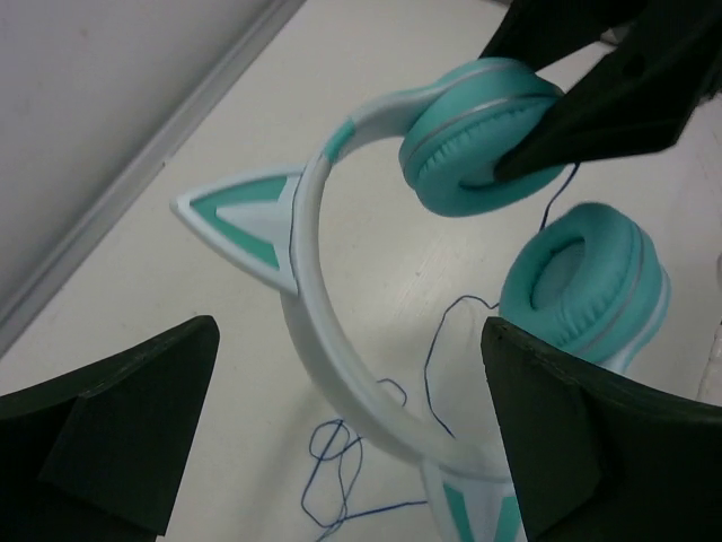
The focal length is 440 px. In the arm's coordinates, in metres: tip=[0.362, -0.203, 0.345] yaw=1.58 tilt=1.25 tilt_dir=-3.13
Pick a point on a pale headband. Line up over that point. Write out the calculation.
Pale headband: at (327, 361)
Spot straight below the gripper: (346, 326)
Gap right in the picture ~ -0.007 m
Gap up in the picture ~ -0.011 m
Picture right, in the arm's axes = (cos(yaw), sin(yaw)) = (cos(1.58), sin(1.58)) = (-0.009, 1.000)
Picture up, in the arm's axes = (-sin(yaw), cos(yaw)) = (-1.000, -0.009)
Move = gap right * picture right + gap up * picture up = -0.007 * (-0.009, 1.000) + (-0.011) * (-1.000, -0.009) = (0.011, -0.007) m
Target = tip + move = (0.362, -0.203) + (0.011, -0.007) = (0.373, -0.210) m
Distance to move = sqrt(0.011**2 + (-0.007)**2) = 0.013 m
Lined up already (within 0.02 m)? 0.013 < 0.02, so yes
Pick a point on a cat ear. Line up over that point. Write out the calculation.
Cat ear: at (243, 220)
Spot straight below the gripper: (346, 326)
Gap right in the picture ~ -0.037 m
Gap up in the picture ~ 0.035 m
Picture right, in the arm's axes = (cos(yaw), sin(yaw)) = (cos(1.58), sin(1.58)) = (-0.009, 1.000)
Picture up, in the arm's axes = (-sin(yaw), cos(yaw)) = (-1.000, -0.009)
Move = gap right * picture right + gap up * picture up = -0.037 * (-0.009, 1.000) + 0.035 * (-1.000, -0.009) = (-0.035, -0.037) m
Target = tip + move = (0.362, -0.203) + (-0.035, -0.037) = (0.327, -0.240) m
Distance to move = sqrt((-0.035)**2 + (-0.037)**2) = 0.051 m
Lined up already (within 0.02 m)? 0.051 >= 0.02, so no
